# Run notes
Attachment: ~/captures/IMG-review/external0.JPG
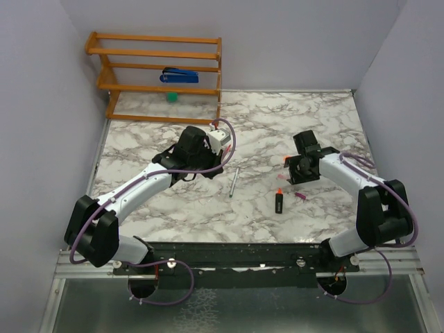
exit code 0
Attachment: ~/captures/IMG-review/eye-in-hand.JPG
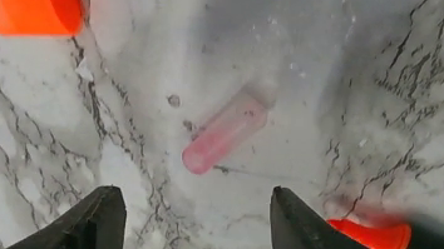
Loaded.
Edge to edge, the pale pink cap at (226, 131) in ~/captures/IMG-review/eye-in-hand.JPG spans 1.6 cm.
